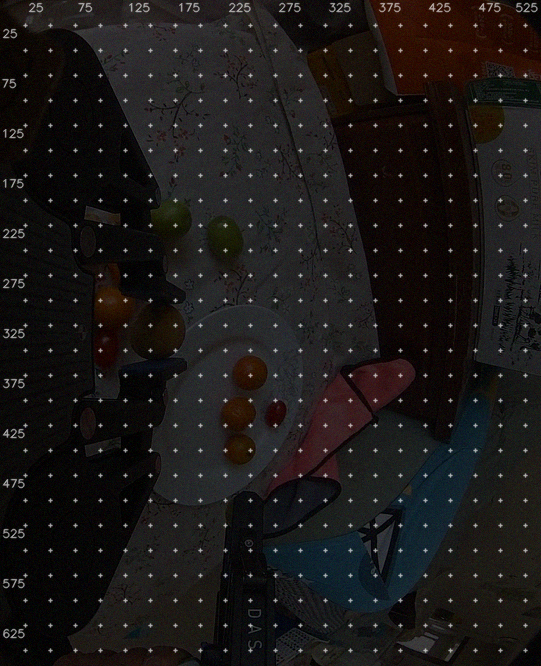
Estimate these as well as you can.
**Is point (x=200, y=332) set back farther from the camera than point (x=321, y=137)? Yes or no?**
no

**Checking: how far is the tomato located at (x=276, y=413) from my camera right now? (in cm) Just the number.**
33.4

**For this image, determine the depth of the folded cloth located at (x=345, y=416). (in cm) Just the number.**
44.0

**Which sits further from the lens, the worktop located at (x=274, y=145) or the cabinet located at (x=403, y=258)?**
cabinet

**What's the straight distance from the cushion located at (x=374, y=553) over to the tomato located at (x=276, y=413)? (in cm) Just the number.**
24.5

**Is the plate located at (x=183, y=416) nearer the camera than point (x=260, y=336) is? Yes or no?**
yes

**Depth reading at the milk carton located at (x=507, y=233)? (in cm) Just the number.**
26.2

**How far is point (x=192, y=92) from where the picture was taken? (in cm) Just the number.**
20.5

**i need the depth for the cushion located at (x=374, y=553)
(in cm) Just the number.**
31.2

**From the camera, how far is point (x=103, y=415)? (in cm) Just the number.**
6.7

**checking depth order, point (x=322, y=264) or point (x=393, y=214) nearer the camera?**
point (x=393, y=214)

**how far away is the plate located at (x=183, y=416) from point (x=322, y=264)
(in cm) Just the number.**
24.7

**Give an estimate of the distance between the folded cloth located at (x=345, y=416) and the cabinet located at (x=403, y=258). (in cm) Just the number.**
24.1

